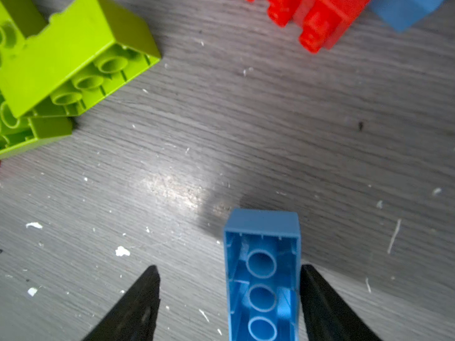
The light blue lego located at x=262, y=274 sits 3.4 in from the camera.
Relative to the end effector, the light blue lego located at x=262, y=274 falls on the right.
